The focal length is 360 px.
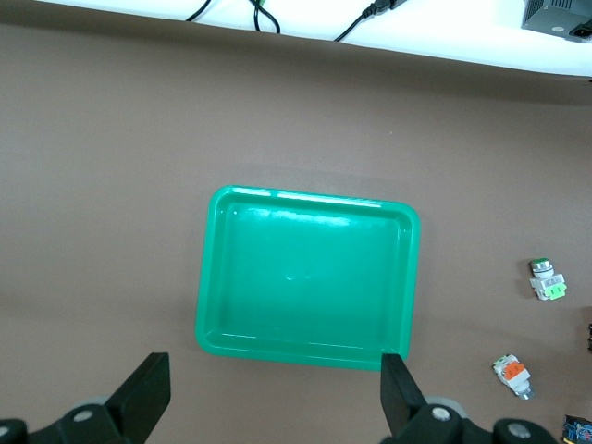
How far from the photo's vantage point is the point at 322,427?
0.576m

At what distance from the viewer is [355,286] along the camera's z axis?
0.586 meters

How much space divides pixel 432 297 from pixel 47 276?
629mm

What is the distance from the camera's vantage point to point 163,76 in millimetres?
591

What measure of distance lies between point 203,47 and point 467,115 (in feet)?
1.500

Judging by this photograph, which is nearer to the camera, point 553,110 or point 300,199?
point 300,199

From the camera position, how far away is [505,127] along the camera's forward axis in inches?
23.59

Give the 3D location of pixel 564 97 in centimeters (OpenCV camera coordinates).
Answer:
(45.1, -21.8, 60.3)

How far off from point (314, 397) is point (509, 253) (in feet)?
1.310

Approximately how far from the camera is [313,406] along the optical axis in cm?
57.7

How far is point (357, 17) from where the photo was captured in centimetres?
59.7

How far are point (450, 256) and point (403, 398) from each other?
52.1cm

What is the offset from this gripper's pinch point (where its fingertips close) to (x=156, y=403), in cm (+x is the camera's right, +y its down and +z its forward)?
(-4.4, 0.6, -2.7)

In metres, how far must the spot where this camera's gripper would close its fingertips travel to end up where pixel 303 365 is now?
0.447

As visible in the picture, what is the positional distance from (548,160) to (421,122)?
224mm

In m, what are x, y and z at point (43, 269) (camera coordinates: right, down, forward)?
(-0.414, 0.071, 0.577)

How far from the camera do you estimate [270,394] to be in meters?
0.576

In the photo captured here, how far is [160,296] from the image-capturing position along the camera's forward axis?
57.9 centimetres

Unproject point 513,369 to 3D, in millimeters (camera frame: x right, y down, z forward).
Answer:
(342, 228, 565)

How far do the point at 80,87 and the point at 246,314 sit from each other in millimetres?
464

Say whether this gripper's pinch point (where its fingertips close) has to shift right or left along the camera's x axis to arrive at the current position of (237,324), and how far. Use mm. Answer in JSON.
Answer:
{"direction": "left", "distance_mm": 90}

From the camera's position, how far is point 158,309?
1.898 feet

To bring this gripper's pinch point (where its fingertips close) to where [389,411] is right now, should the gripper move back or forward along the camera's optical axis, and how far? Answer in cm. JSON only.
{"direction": "back", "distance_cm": 3.0}
